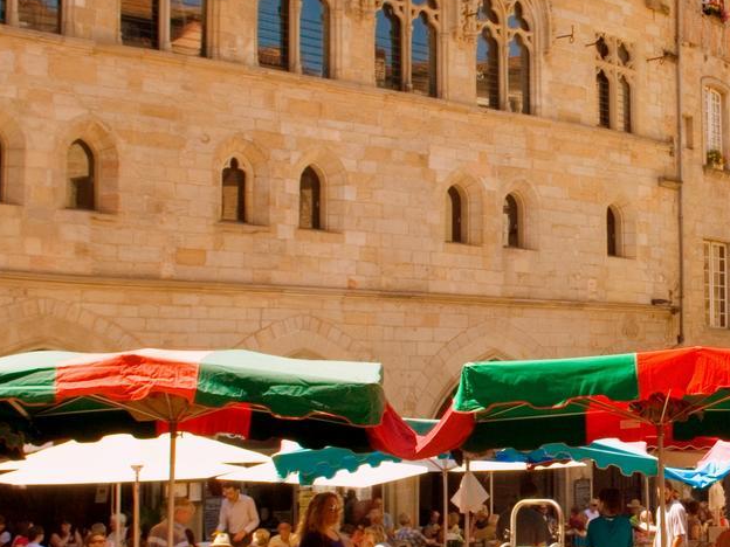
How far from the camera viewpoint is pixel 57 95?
20.6 m

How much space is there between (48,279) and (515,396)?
13129 millimetres

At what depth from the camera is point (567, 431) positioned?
11.1 meters

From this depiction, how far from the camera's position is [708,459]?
16.1m

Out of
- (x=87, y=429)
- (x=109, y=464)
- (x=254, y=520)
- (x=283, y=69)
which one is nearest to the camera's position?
(x=87, y=429)

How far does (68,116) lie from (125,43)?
1.50 metres

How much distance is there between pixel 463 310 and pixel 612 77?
230 inches

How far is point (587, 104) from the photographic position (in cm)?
2595

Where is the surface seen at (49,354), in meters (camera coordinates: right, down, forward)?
(-1.84, 0.48, 8.78)

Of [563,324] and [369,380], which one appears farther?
[563,324]

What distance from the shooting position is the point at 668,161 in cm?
2714

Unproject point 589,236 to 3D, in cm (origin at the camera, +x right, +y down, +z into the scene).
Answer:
(396, -66, 2560)

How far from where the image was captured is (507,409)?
9972mm

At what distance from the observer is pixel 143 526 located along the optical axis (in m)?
21.0

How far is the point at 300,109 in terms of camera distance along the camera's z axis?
2257 cm

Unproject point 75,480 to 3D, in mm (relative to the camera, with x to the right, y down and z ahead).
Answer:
(-2552, 1845, 13135)

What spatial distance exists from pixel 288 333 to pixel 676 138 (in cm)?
952

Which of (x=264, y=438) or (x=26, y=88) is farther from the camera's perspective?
(x=26, y=88)

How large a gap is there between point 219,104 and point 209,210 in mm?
1586

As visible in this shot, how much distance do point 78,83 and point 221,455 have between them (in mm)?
9021

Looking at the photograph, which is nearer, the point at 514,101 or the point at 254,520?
the point at 254,520

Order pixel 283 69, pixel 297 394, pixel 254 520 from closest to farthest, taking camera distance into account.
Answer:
pixel 297 394 → pixel 254 520 → pixel 283 69

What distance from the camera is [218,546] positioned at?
49.5ft
